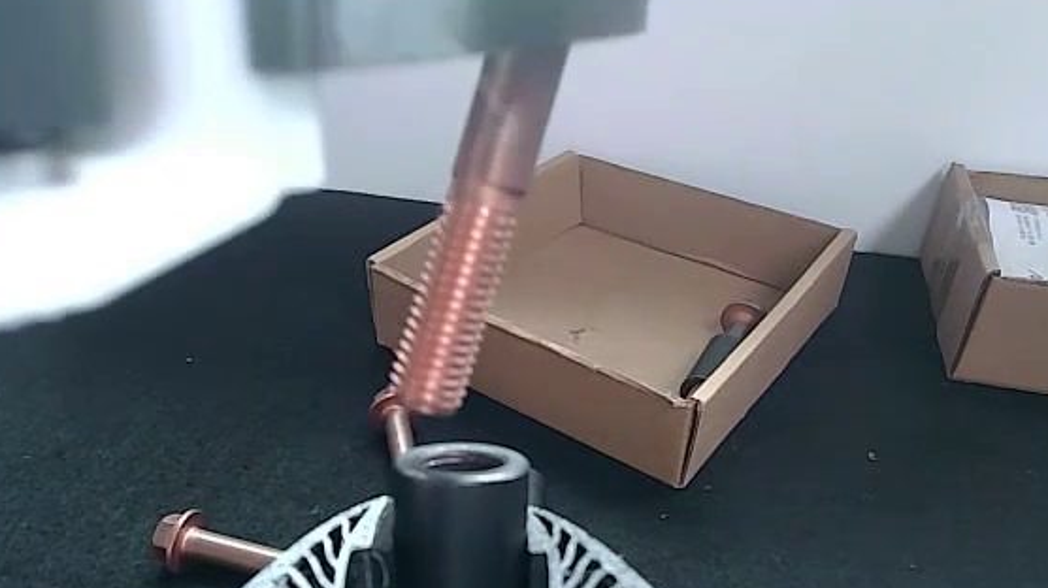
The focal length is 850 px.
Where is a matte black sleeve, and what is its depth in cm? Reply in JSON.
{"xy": [458, 587], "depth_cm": 12.2}
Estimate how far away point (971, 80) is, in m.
0.389
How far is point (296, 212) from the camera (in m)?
0.489
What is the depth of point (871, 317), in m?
0.393
